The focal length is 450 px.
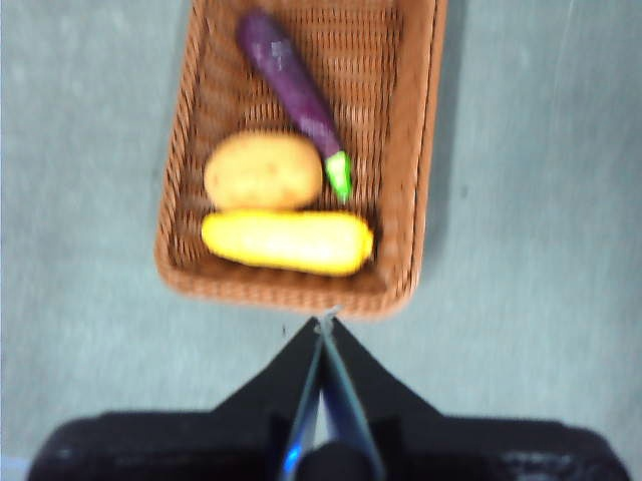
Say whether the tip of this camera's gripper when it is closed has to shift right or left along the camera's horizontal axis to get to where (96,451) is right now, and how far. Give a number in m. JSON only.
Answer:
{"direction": "left", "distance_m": 0.027}

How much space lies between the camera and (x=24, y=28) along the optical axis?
0.45m

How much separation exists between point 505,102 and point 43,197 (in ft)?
1.37

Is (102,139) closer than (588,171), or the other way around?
(588,171)

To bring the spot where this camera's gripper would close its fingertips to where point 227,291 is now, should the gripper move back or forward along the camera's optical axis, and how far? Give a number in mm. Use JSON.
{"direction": "forward", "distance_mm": 186}

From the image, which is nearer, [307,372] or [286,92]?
[307,372]

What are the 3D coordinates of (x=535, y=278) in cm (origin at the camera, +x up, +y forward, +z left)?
(-3.0, 35.3, -16.0)

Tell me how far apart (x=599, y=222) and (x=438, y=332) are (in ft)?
0.49

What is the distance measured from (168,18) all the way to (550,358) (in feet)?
1.46

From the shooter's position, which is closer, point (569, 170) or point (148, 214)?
point (569, 170)

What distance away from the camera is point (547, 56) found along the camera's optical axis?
37.3cm

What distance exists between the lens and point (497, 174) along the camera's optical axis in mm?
367

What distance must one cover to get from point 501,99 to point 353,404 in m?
0.35

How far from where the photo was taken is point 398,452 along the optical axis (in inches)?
2.15

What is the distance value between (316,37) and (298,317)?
0.803ft

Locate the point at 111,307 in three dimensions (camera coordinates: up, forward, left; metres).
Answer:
(-0.060, 0.399, 0.190)

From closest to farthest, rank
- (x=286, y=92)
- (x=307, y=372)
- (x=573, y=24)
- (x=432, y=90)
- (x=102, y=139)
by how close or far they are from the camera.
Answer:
(x=307, y=372) < (x=432, y=90) < (x=286, y=92) < (x=573, y=24) < (x=102, y=139)

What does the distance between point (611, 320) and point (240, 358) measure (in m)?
0.29

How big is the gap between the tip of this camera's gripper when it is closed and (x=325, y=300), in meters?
0.18

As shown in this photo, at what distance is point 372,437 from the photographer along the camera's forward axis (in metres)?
0.07

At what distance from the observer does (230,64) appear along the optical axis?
381 mm

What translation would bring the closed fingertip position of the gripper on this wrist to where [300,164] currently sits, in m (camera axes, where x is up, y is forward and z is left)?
(0.080, 0.192, 0.020)

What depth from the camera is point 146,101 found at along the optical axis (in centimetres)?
42.0

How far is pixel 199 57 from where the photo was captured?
0.35 meters

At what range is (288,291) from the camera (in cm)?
31.6

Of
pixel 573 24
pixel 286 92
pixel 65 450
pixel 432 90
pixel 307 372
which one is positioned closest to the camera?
pixel 65 450

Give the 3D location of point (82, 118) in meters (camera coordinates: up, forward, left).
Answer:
(0.113, 0.427, 0.231)
